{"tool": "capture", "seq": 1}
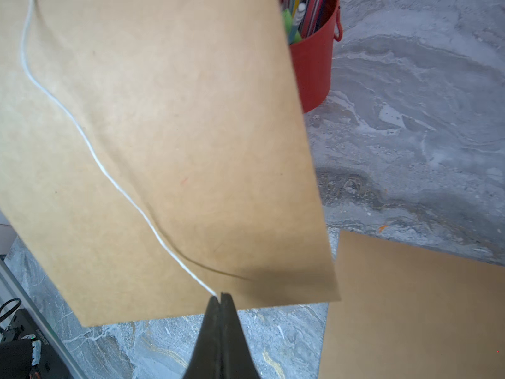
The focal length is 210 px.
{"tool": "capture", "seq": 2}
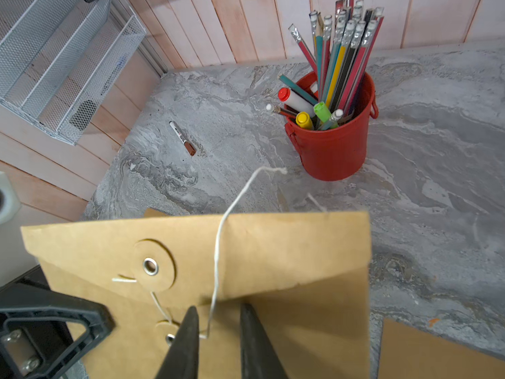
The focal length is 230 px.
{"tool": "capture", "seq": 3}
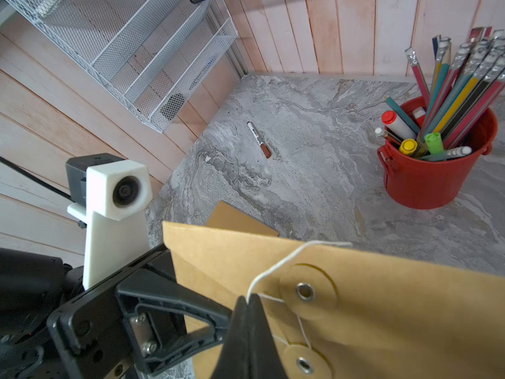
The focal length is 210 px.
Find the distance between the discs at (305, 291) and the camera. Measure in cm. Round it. About 9 cm.
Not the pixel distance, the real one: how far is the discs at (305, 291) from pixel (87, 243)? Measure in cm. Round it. About 14 cm.
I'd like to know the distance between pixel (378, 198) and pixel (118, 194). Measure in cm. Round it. About 36 cm.
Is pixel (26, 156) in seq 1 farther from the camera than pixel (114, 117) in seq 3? No.
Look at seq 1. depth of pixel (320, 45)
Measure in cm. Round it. About 25 cm.
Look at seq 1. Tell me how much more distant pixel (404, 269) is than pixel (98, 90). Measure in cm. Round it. About 17 cm.
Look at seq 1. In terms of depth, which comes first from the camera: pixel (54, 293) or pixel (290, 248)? Pixel (290, 248).
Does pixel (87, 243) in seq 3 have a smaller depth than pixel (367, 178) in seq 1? Yes.
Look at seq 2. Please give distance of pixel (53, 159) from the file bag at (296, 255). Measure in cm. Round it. About 67 cm.
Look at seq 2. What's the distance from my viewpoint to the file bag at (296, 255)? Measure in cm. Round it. About 8 cm.
